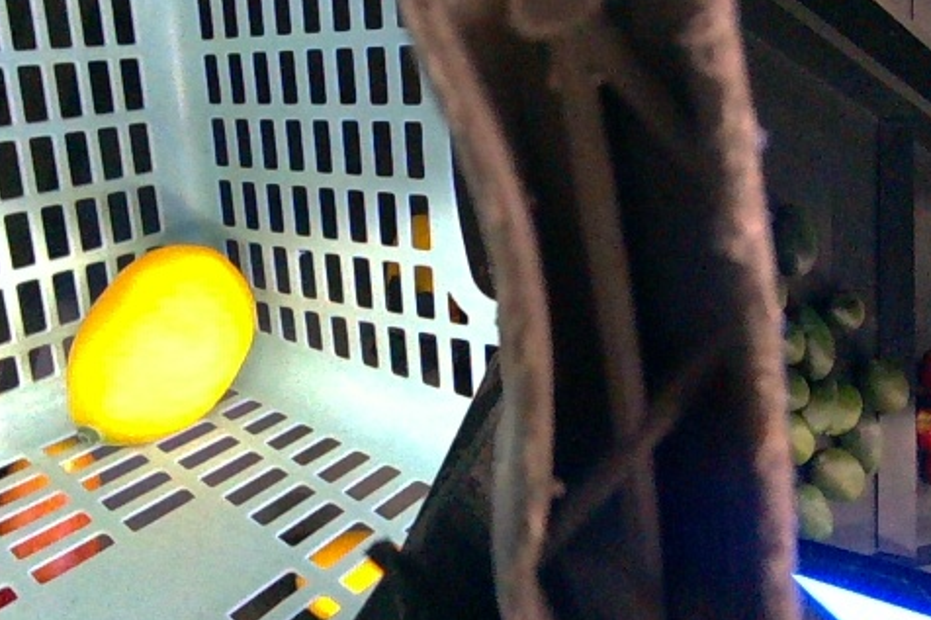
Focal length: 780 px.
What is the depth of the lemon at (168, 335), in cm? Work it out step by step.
True span ≈ 8.0 cm
Endpoints: (96, 433), (226, 259)
Apparent span = sqrt((226 - 96)^2 + (433 - 259)^2) = 217 px
Depth = focal length * true span / apparent span = 780 * 8.0 / 217 = 28.8 cm
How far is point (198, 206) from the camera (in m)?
0.340
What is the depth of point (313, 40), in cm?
28.6
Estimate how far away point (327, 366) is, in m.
0.317
